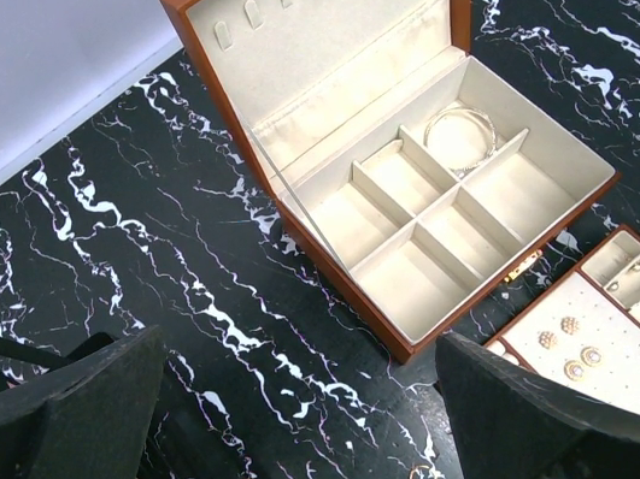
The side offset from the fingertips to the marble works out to 6.6 inches to the left.
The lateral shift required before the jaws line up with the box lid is 0.4 inches to the left.
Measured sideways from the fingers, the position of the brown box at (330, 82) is 0.8 inches to the right.
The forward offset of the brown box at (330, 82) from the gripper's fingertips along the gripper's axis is 11.3 inches.
